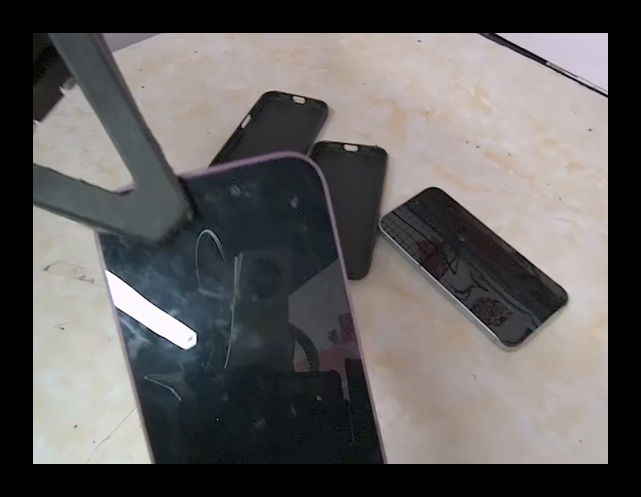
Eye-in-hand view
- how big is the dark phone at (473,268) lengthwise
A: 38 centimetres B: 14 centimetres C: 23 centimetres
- B
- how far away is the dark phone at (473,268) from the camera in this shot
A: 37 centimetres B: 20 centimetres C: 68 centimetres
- A
